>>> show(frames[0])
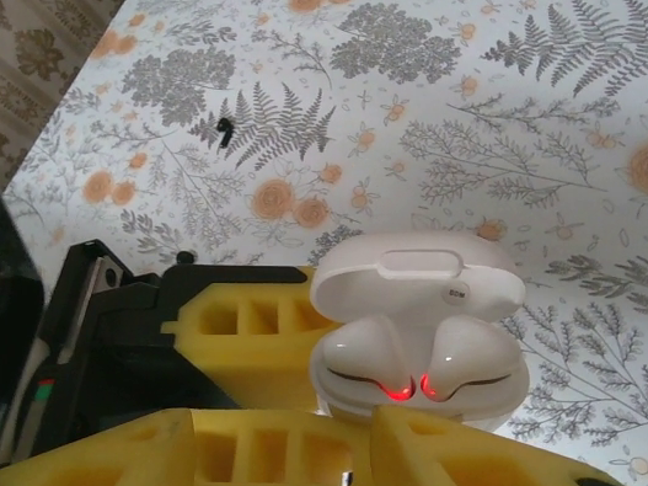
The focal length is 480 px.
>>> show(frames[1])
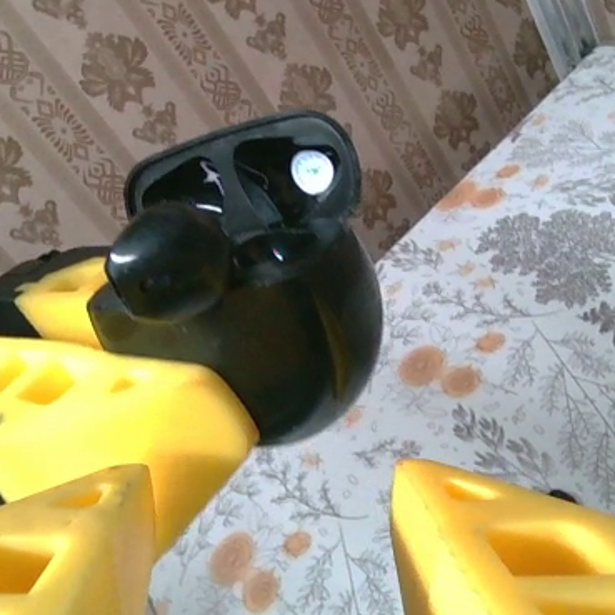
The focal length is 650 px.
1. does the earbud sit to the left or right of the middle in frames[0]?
right
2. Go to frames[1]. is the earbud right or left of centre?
left
